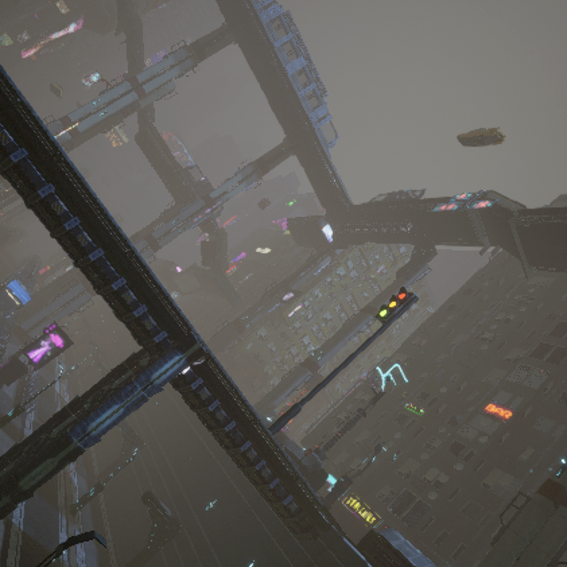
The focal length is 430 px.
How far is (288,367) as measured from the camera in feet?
256

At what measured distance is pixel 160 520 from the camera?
85.9 ft

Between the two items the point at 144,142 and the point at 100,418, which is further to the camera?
the point at 144,142

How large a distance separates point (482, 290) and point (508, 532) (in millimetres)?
31533

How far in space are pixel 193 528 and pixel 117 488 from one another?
454 inches

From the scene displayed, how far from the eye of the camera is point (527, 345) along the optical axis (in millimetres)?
41579

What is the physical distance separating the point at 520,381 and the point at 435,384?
6.93m

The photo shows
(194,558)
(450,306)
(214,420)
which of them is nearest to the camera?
(214,420)

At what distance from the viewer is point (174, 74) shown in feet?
169

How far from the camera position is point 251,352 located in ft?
240

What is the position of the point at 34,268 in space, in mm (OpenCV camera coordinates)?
(-36848, -2102, 61313)

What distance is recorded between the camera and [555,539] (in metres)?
21.1

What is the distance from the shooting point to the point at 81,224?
51.3 feet

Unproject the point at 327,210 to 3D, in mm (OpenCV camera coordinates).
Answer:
(6021, -10094, 61739)

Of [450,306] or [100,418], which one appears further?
[450,306]

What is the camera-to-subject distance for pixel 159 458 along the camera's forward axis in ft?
115

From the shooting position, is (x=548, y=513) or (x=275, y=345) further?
(x=275, y=345)

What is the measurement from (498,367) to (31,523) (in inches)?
1534

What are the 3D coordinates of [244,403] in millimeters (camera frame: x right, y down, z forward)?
(-1895, 5675, 19968)

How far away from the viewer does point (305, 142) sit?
183ft

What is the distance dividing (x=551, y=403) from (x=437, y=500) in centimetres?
1259

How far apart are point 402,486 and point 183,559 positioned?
57.1 feet

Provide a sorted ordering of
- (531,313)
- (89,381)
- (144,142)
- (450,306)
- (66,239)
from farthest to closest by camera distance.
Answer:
(144,142), (89,381), (450,306), (531,313), (66,239)
